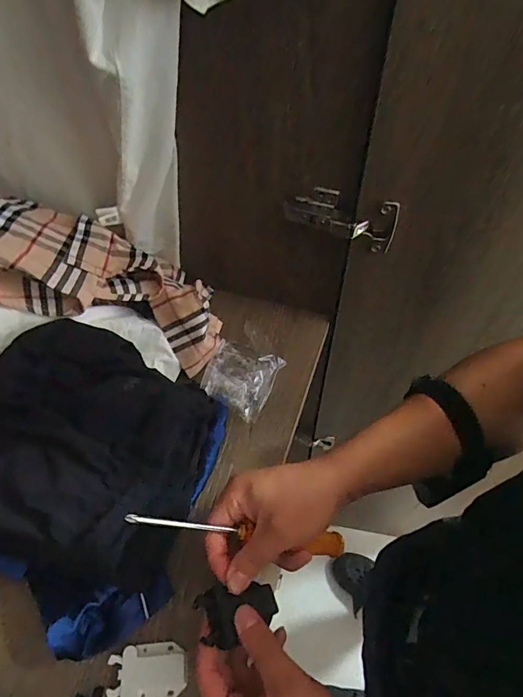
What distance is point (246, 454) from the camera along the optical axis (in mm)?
476

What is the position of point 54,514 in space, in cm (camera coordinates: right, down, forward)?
(-18.6, 15.0, 36.1)

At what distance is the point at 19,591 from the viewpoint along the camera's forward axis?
1.286ft

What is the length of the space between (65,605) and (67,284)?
30.6cm

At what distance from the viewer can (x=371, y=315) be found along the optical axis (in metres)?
0.546

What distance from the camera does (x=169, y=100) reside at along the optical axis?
421 millimetres

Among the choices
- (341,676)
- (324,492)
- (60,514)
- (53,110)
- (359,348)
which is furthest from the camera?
(341,676)

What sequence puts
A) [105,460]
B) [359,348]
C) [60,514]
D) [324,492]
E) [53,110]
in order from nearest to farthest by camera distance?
[324,492], [60,514], [105,460], [53,110], [359,348]

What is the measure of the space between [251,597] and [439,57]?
0.436 meters

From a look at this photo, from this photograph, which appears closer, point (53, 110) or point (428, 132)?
point (428, 132)

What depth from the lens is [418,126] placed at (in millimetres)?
382

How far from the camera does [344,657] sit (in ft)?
3.884

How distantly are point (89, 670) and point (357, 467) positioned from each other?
0.987 ft

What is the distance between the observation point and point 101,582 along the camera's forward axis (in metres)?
0.376

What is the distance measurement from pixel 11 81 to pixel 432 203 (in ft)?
1.433

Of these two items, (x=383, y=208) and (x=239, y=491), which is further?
(x=383, y=208)

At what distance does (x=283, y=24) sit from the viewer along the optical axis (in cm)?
37.4

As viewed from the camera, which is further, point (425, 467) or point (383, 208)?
point (383, 208)

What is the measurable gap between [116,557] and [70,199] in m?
0.438

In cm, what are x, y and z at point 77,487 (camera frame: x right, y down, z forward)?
(-17.3, 13.2, 38.2)

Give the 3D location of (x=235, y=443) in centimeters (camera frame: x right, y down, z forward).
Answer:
(-3.1, 11.1, 48.0)

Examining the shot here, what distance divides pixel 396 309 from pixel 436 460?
0.219 metres

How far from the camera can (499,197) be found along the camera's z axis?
0.415m
